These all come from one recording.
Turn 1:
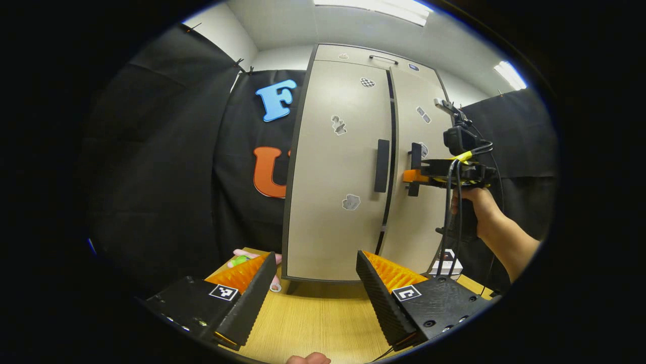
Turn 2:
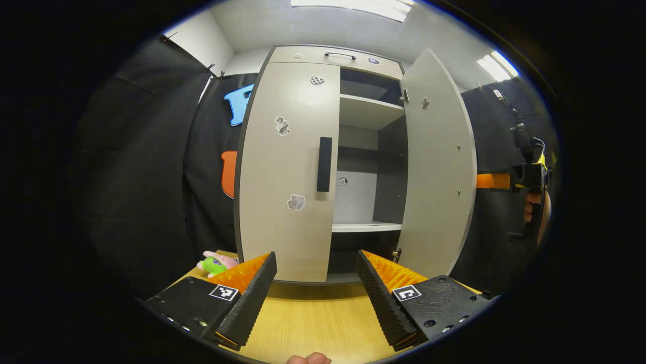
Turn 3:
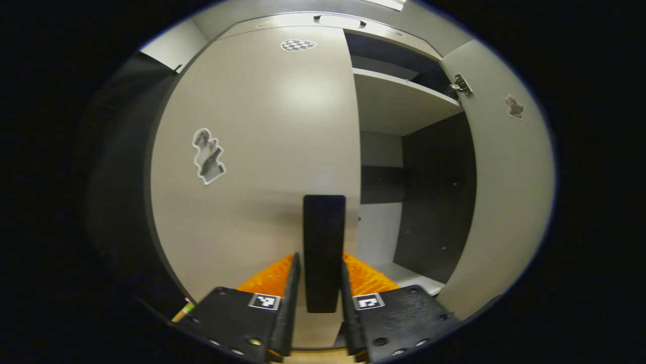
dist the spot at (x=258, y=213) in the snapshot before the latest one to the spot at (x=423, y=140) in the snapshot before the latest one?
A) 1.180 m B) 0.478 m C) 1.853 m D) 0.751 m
B
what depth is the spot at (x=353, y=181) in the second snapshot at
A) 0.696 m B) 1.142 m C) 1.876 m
A
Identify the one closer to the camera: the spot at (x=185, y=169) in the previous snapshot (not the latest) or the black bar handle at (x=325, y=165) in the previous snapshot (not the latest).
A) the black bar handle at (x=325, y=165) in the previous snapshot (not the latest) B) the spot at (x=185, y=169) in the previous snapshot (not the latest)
A
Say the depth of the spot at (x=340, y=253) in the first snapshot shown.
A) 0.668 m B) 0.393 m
B
